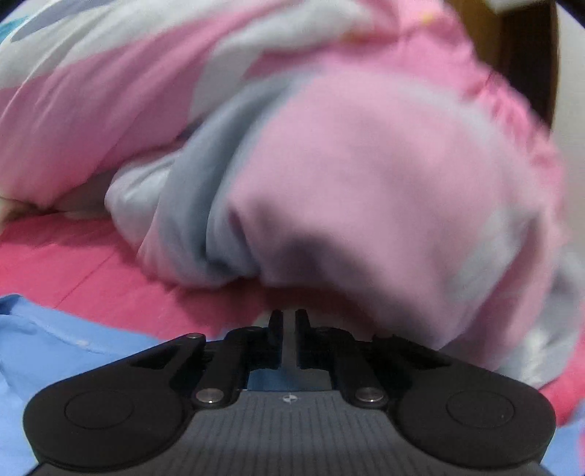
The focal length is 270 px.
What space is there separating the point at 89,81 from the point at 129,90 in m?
0.042

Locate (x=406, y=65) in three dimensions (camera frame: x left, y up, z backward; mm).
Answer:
(-140, 223, -254)

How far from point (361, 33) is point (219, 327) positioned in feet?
1.027

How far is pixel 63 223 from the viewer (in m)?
0.217

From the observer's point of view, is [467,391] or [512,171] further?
[512,171]

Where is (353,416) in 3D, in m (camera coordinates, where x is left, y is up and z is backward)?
(-0.013, -0.035, -0.048)

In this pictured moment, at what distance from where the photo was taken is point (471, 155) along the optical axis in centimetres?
7.3

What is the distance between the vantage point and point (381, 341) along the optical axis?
90 mm

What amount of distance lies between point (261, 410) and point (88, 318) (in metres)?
0.151

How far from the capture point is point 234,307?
162mm

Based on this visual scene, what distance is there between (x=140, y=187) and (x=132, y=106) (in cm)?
8.2

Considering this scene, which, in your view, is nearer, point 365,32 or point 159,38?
point 159,38

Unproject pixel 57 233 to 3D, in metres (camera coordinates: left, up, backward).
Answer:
(0.240, 0.016, -0.202)

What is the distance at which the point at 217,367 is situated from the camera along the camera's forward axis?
0.224 ft

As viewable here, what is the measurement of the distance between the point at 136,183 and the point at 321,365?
16.7 cm

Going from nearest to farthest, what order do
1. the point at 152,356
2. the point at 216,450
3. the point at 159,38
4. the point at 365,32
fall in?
the point at 216,450, the point at 152,356, the point at 159,38, the point at 365,32

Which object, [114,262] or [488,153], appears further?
[114,262]

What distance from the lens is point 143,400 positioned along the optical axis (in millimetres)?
48

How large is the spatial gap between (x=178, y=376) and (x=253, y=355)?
3.5 cm

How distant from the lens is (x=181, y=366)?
0.216ft

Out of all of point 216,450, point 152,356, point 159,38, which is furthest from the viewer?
point 159,38

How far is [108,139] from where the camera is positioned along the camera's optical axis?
0.634ft

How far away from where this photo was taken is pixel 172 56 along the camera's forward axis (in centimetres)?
15.8
